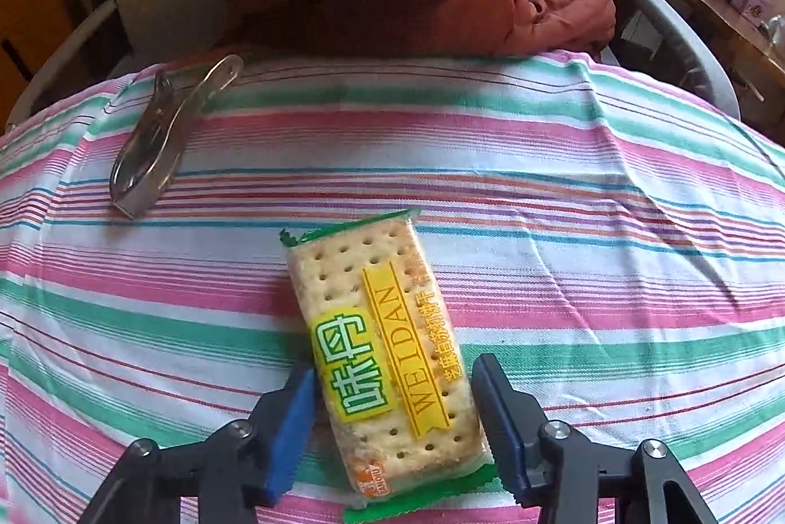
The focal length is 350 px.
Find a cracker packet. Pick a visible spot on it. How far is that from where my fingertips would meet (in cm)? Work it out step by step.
Where the fingertips would meet: at (397, 358), depth ~ 12.9 cm
Cracker packet: at (396, 388), depth ~ 10.1 cm
Forward = object depth - fingertip depth = 10.1 - 12.9 = -2.8 cm
Right of the fingertips ~ -0.1 cm
Down from the fingertips ~ 0.1 cm
Total distance = sqrt(forward**2 + right**2 + down**2) = sqrt((-2.8)**2 + (-0.1)**2 + 0.1**2) = 2.8 cm
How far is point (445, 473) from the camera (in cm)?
9.5
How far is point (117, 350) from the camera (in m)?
0.124
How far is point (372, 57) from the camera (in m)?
0.190
